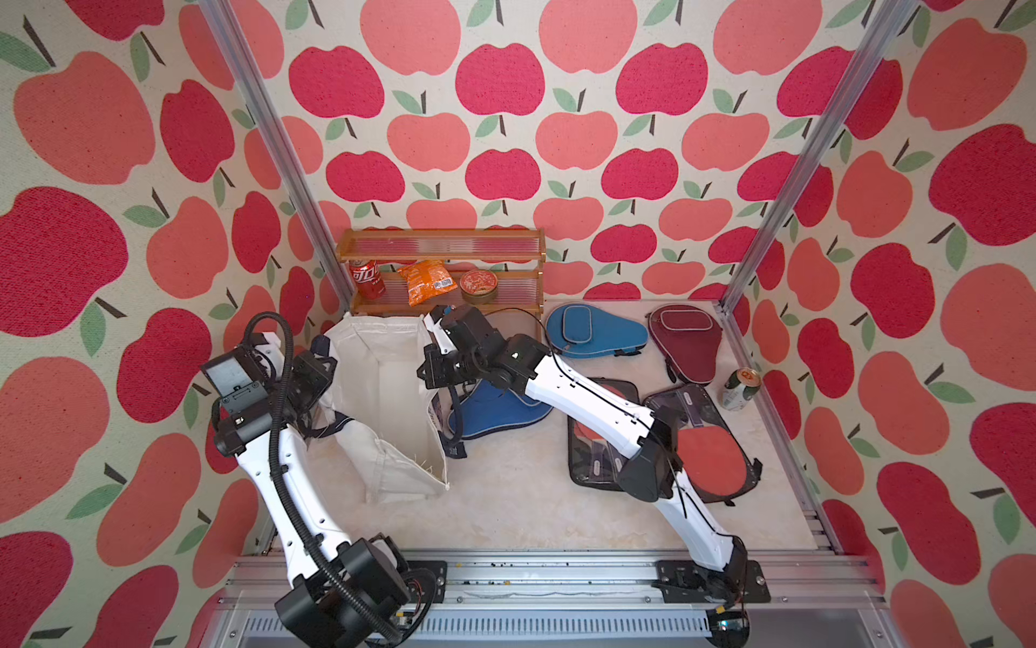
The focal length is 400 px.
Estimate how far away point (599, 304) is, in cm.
121.0
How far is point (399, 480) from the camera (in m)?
0.744
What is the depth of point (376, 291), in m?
1.012
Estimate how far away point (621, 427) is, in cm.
54.3
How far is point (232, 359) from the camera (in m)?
0.519
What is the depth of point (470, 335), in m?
0.600
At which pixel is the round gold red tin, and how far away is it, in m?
(477, 287), 1.003 m
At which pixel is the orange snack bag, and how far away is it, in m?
(426, 279), 1.006 m
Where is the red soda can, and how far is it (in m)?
(366, 275), 0.957 m
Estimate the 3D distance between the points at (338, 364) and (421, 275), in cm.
35.2
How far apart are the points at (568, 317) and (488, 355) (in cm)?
57.6
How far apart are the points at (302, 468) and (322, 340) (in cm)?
32.0
